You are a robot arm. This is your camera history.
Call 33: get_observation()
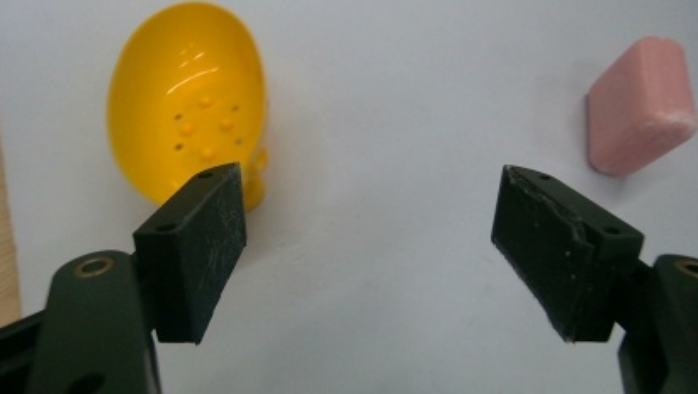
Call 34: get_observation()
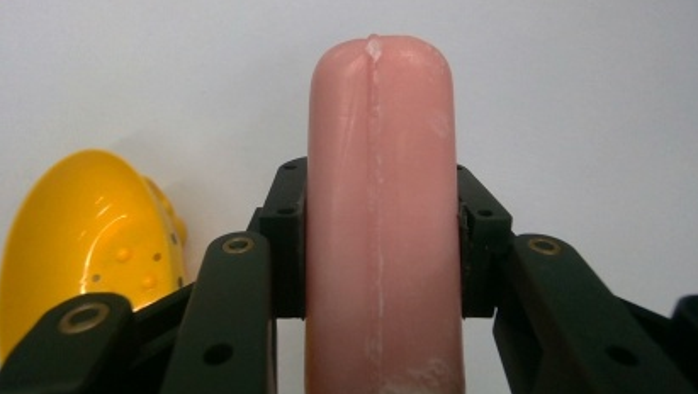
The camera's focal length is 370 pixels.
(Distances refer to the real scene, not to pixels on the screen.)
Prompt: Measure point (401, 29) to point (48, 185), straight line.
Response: 9.4 inches

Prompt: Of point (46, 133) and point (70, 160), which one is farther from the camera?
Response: point (46, 133)

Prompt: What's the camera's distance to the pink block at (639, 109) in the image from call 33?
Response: 8.3 inches

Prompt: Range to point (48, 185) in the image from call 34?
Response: 6.7 inches

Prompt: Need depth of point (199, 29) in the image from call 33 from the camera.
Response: 8.1 inches

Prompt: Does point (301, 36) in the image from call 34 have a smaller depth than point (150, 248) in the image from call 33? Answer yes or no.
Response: no

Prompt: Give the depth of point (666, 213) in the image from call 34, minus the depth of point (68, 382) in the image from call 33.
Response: 7.4 inches

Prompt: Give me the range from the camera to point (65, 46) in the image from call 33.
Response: 9.7 inches

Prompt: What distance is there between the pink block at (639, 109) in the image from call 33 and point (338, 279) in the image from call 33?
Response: 7.7 inches

